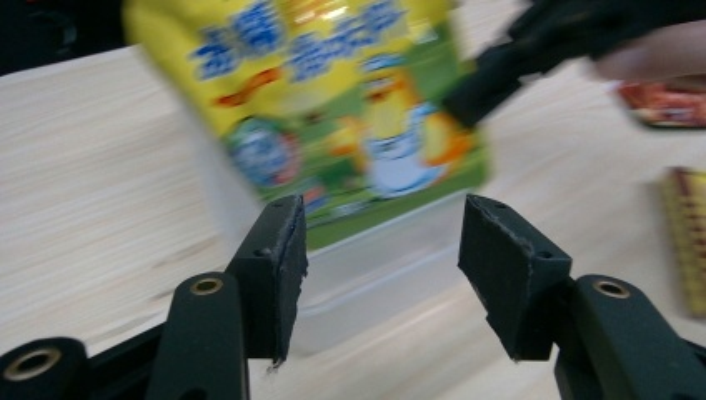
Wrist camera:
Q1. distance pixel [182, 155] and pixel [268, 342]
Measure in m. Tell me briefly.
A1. A string stretched from pixel [182, 155] to pixel [268, 342] would measure 0.285 m.

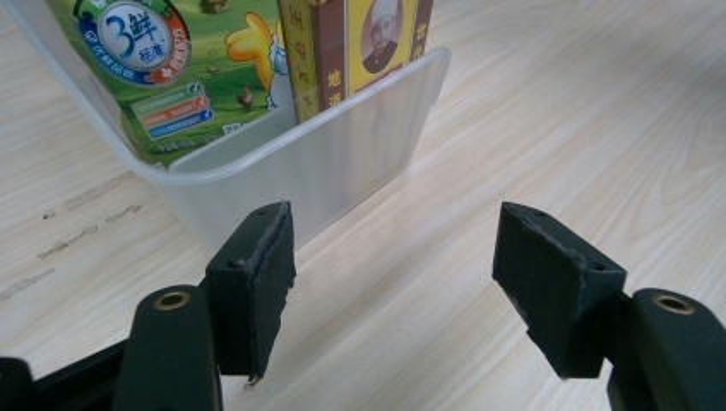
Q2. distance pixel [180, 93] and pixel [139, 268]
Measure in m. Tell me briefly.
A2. A string stretched from pixel [180, 93] to pixel [139, 268] would measure 0.091 m.

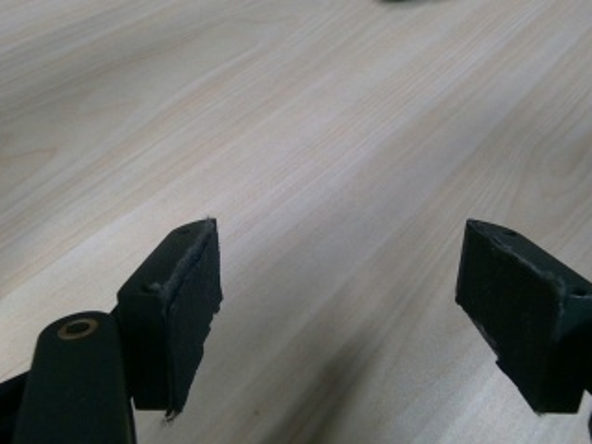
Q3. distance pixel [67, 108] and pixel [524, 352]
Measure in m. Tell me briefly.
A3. A string stretched from pixel [67, 108] to pixel [524, 352] would measure 0.205 m.

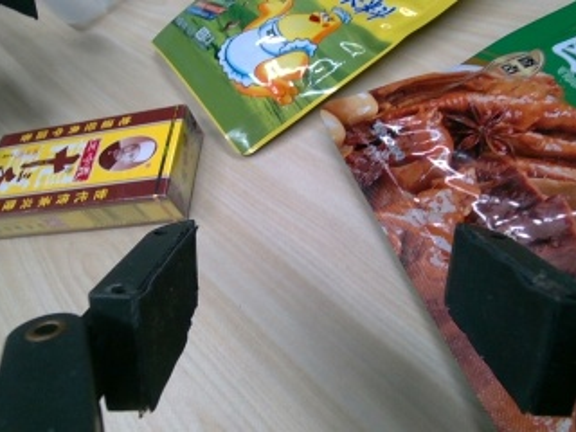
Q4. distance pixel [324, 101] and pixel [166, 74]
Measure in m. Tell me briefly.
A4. A string stretched from pixel [324, 101] to pixel [166, 74] would measure 0.119 m.

